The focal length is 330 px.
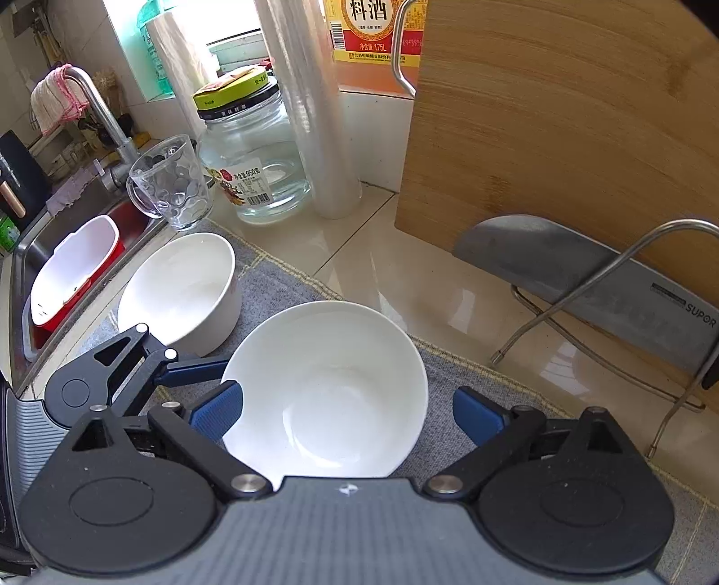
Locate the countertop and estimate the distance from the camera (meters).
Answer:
(382, 251), 0.287 meters

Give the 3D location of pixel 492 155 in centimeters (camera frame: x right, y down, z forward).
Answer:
(7.7, -8.2, 15.3)

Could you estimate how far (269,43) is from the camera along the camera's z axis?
0.615ft

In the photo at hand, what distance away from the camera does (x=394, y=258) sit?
0.280 meters

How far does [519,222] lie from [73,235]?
0.665 meters

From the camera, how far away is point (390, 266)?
0.904 feet

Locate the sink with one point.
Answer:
[67,234]

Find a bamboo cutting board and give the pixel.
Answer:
(561, 126)

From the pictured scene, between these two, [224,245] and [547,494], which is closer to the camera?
[547,494]

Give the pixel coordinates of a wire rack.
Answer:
(588, 285)

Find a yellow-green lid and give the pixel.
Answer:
[233,91]

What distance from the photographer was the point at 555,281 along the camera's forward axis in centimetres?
15.6

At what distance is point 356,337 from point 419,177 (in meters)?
0.104

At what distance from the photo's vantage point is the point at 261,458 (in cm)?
16.5

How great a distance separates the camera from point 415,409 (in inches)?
6.16

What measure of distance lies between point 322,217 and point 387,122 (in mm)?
115

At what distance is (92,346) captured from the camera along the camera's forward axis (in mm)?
282

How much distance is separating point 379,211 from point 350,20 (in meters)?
0.189

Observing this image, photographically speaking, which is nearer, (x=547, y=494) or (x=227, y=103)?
(x=547, y=494)

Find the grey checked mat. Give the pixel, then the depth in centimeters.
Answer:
(287,288), 27.2 centimeters

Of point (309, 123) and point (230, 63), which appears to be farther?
point (230, 63)

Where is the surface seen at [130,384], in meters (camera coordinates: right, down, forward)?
(-0.118, 0.042, 0.152)

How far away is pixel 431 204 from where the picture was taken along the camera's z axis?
0.631ft
